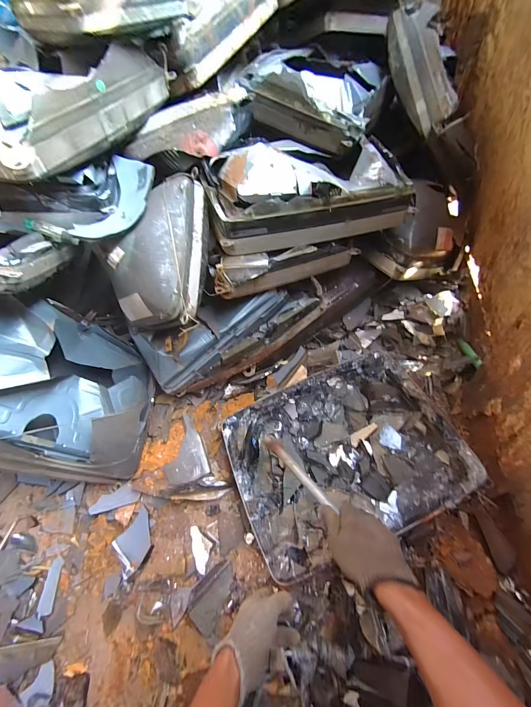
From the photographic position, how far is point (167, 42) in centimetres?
63.1

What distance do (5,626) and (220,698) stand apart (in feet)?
1.657

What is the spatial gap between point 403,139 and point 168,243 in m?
0.820

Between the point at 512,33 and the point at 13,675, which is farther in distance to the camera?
the point at 512,33

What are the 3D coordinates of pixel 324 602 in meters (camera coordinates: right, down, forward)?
(0.106, 0.445, 0.535)

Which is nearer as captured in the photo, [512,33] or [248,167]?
[248,167]

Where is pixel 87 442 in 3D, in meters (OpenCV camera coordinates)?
(-0.374, 0.187, 0.629)

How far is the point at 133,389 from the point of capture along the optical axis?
705 millimetres

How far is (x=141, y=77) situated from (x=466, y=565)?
1.093 metres

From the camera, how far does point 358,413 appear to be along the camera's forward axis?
2.412 feet

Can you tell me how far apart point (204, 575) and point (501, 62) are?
4.558 feet

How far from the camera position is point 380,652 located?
0.482 m

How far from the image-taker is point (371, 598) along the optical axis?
390mm

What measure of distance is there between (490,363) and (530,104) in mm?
549

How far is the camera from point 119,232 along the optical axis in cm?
55.6

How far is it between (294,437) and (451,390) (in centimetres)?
41.7

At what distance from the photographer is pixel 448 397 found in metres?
0.761

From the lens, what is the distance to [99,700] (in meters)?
0.516

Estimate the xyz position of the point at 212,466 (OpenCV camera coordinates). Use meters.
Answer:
(-0.126, 0.267, 0.709)

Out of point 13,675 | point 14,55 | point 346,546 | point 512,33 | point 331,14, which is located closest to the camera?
point 346,546

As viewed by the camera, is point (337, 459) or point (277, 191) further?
point (337, 459)

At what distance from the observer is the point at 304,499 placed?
1.935 feet

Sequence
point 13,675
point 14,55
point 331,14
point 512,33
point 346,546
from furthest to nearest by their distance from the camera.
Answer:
point 331,14
point 512,33
point 14,55
point 13,675
point 346,546
